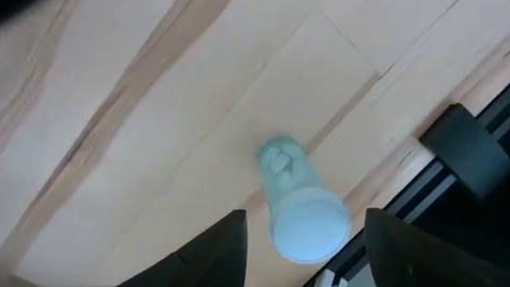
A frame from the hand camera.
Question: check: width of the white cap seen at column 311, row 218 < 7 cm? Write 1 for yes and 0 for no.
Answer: 1

